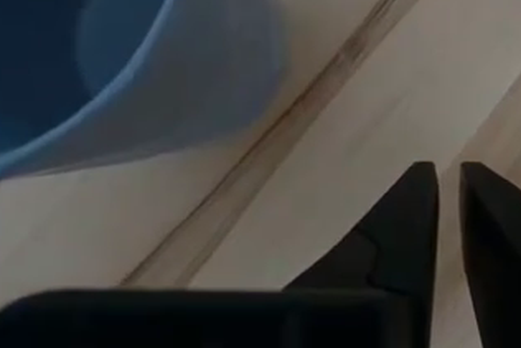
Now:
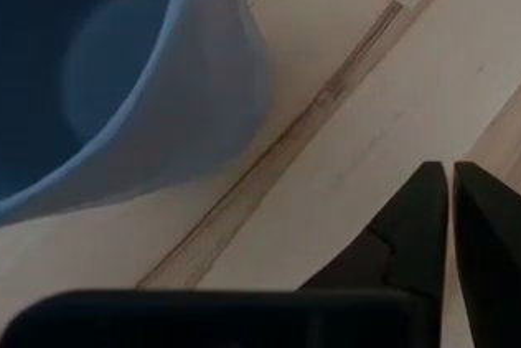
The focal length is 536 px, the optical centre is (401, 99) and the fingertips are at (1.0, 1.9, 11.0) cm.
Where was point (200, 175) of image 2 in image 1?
[213, 139]
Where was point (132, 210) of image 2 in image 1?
[153, 167]
